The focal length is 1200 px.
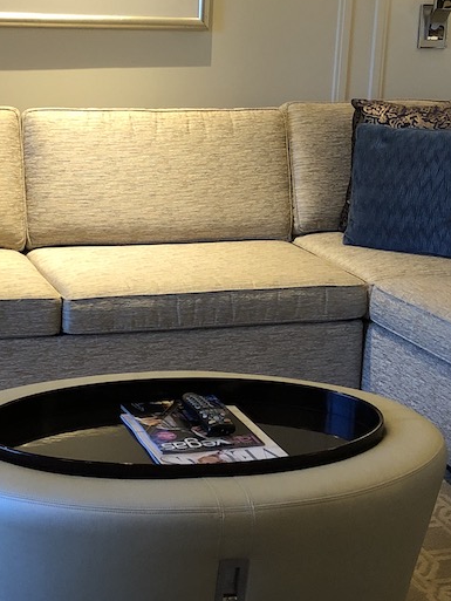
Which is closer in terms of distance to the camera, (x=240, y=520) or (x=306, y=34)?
(x=240, y=520)

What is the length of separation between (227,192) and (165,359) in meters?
0.80

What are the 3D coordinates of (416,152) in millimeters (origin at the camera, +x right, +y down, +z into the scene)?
(599, -466, 3830)

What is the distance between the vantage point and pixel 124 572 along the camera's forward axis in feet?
6.76

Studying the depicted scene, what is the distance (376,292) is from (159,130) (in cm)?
93

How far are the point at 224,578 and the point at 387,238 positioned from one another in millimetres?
1953

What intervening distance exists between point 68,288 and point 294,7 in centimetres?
155

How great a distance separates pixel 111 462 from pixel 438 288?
1.48 m

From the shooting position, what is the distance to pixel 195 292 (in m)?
3.40

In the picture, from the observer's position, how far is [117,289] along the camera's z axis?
3336 millimetres

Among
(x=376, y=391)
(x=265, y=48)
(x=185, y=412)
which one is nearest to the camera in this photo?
(x=185, y=412)

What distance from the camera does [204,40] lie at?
4211 mm

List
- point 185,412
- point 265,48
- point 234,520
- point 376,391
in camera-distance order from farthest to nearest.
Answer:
point 265,48 → point 376,391 → point 185,412 → point 234,520

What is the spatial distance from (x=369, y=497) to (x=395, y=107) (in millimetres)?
2124

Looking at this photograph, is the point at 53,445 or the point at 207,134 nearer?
the point at 53,445

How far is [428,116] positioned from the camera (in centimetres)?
400

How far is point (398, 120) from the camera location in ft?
13.1

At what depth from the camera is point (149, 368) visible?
3.40m

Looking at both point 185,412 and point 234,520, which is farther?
point 185,412

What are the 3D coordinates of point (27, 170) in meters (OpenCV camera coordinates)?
(-0.64, -0.42, 3.82)

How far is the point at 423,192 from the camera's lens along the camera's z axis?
3.82m

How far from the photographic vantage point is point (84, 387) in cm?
260

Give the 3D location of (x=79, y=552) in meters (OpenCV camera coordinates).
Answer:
(-0.25, 0.42, 2.05)
